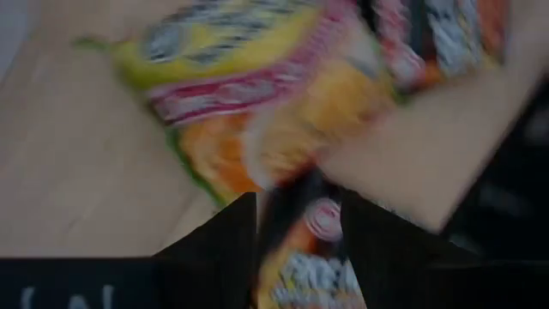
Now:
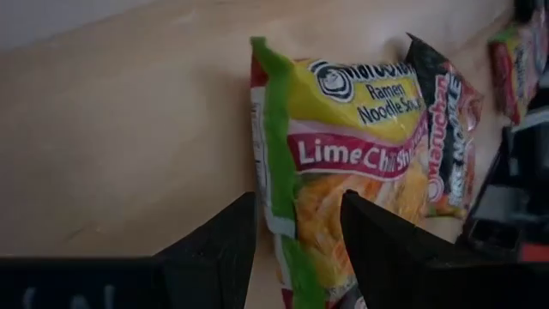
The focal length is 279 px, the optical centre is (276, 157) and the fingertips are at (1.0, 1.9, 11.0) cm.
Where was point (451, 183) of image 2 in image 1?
[438, 46]
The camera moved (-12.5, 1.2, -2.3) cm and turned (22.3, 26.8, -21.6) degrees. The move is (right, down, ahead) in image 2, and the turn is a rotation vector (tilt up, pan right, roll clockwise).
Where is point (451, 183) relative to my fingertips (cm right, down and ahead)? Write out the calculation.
In image 1: (438, 46)
Lens distortion: small
Without the rotation = (438, 46) rotated by (-22.3, -26.8, 21.6) degrees = (295, 199)
Disparity in x = 295 - 451 = -156 px
Pixels from centre = 295 - 276 = 19 px
Depth = (focal length * move right - pixels from centre * move ahead) / disparity = (279 * (-12.5) - 19 * (-2.3)) / (-156) = (-3487.5 - (-43.7)) / (-156) = -3443.8 / (-156) = 22.1 cm
Right of the camera = (x - centre x) * depth / focal length = (451 - 276) * 22.1 / 279 = 13.9 cm
Down from the camera = (y - centre y) * depth / focal length = (183 - 157) * 22.1 / 279 = 2.1 cm
Offset = (right, down, depth) - fingertips = (13.9, 2.1, 22.1) - (1.0, 1.9, 11.0) = (12.9, 0.2, 11.1) cm
Is that point where the fingertips would close? no
